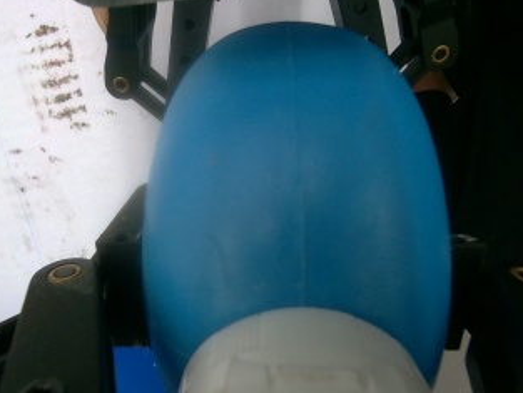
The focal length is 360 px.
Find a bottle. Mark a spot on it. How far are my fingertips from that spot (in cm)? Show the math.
Where the fingertips would meet: at (268, 216), depth ≈ 11.4 cm
Bottle: at (293, 178), depth ≈ 6.5 cm
Forward = object depth − fingertip depth = 6.5 − 11.4 = -4.9 cm
Right of the fingertips ≈ 0.0 cm
Down from the fingertips ≈ -1.0 cm
Distance = √(forward² + right² + down²) = √((-4.9)² + 0.0² + (-1.0)²) = 5.0 cm
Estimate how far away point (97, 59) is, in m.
0.251
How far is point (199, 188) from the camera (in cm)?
6.8
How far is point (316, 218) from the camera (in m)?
0.064
